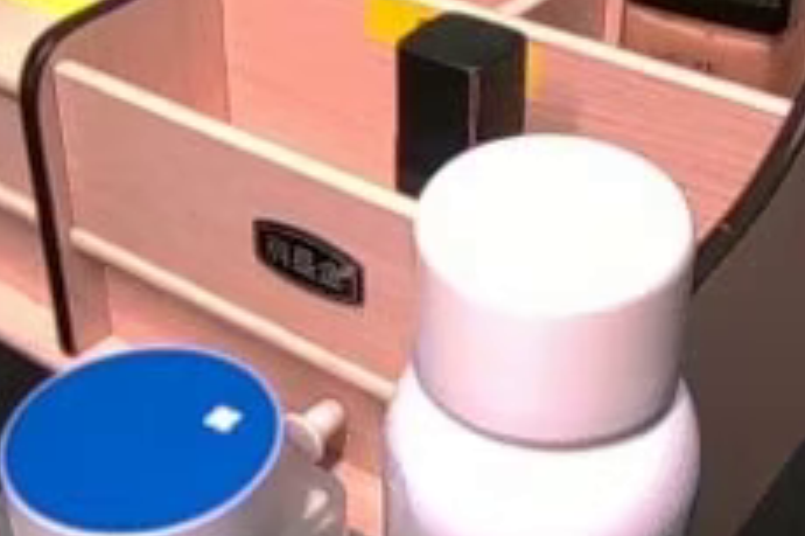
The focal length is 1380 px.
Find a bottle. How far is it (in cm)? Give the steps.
Pixel: (540, 443)
Edge pixels: (386, 509), (687, 509)
Apparent span = 687 - 386 = 301 px
Actual span ~ 4.0 cm
Depth = focal length * actual span / apparent span = 1380 * 4.0 / 301 = 18.3 cm
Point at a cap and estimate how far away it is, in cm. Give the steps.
Pixel: (551, 239)
Edge pixels: (549, 443), (557, 139)
Apparent span = sqrt((557 - 549)**2 + (443 - 139)**2) = 304 px
Actual span ~ 4.0 cm
Depth = focal length * actual span / apparent span = 1380 * 4.0 / 304 = 18.2 cm
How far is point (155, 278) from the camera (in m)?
0.33
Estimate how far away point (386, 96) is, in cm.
33.8
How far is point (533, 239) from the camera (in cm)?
16.9
